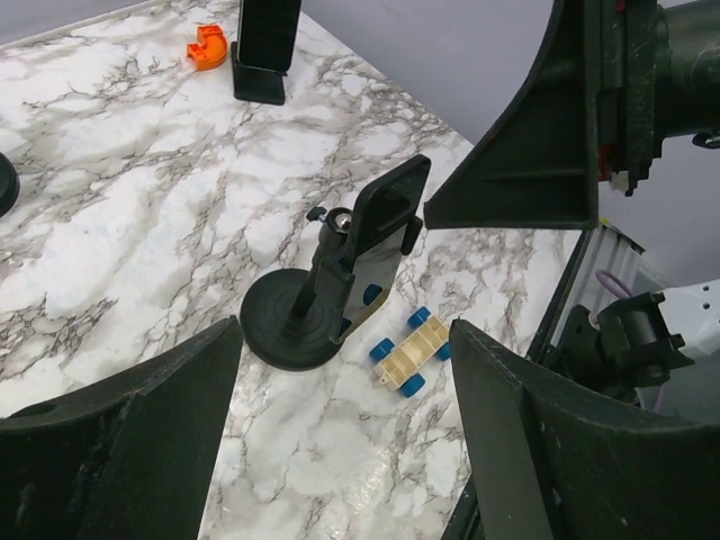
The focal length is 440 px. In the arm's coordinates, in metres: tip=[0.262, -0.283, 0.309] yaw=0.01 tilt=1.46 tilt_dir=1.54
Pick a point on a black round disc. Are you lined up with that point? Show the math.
Black round disc: pixel (290, 343)
Where the gripper would land if lowered straight down: (245, 472)
Error right in the picture ~ 0.026 m
Error up in the picture ~ 0.118 m
Picture right, in the arm's axes = (cos(yaw), sin(yaw)) = (cos(0.01), sin(0.01)) = (1.000, 0.010)
Picture up, in the arm's axes = (-sin(yaw), cos(yaw)) = (-0.010, 1.000)
Move = error right * picture right + error up * picture up = 0.026 * (1.000, 0.010) + 0.118 * (-0.010, 1.000) = (0.025, 0.118) m
Target = tip + move = (0.262, -0.283) + (0.025, 0.118) = (0.287, -0.165) m
Distance to move = sqrt(0.025**2 + 0.118**2) = 0.121 m
Lined up (within 0.02 m)? 0.121 >= 0.02, so no
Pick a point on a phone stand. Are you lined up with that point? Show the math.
Phone stand: pixel (290, 312)
Where the gripper would land if lowered straight down: (245, 472)
Error right in the picture ~ 0.022 m
Error up in the picture ~ 0.150 m
Picture right, in the arm's axes = (cos(yaw), sin(yaw)) = (cos(0.01), sin(0.01)) = (1.000, 0.010)
Picture up, in the arm's axes = (-sin(yaw), cos(yaw)) = (-0.010, 1.000)
Move = error right * picture right + error up * picture up = 0.022 * (1.000, 0.010) + 0.150 * (-0.010, 1.000) = (0.020, 0.150) m
Target = tip + move = (0.262, -0.283) + (0.020, 0.150) = (0.282, -0.133) m
Distance to move = sqrt(0.020**2 + 0.150**2) = 0.151 m
Lined up (within 0.02 m)? 0.151 >= 0.02, so no
